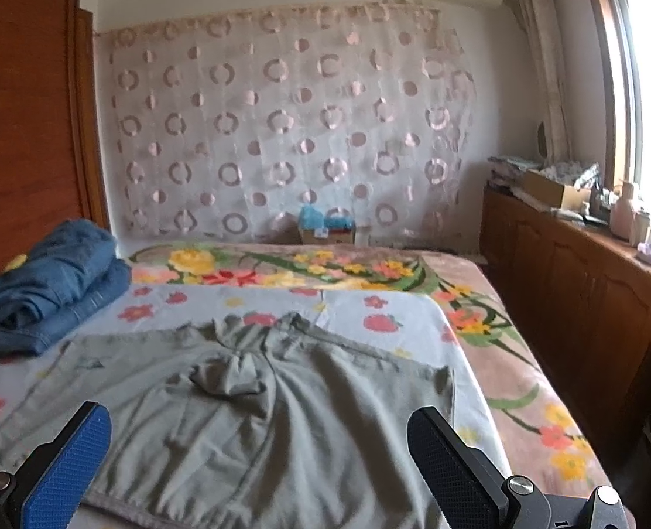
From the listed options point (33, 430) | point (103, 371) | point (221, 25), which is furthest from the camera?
point (221, 25)

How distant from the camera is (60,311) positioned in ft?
1.243

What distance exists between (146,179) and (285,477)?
90.09 inches

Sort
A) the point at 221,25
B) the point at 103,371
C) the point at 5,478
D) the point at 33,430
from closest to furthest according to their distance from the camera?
the point at 5,478, the point at 33,430, the point at 103,371, the point at 221,25

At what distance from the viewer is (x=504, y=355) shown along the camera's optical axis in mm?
835

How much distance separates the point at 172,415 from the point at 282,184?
1.964m

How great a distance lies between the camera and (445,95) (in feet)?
6.290

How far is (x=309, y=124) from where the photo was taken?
2.016 metres

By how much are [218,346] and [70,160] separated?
1205mm

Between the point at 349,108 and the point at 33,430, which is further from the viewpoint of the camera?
the point at 349,108

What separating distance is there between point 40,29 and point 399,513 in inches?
61.23

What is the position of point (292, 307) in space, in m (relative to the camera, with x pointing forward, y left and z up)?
(0.495, 0.045, -0.059)

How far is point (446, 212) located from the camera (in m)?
2.138

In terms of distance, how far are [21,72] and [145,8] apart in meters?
1.407

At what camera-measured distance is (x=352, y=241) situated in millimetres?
2022

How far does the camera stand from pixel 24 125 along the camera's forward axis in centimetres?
81.1

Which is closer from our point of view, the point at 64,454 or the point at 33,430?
the point at 64,454

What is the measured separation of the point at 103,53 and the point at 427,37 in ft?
6.668

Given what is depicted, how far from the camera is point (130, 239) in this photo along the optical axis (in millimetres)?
2220

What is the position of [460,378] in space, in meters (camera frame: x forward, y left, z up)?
(0.352, -0.147, -0.115)

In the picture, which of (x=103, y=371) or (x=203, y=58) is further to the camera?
(x=203, y=58)

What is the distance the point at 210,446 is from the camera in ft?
0.817

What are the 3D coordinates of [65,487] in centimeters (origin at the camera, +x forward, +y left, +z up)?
(5.8, 6.1, -5.4)
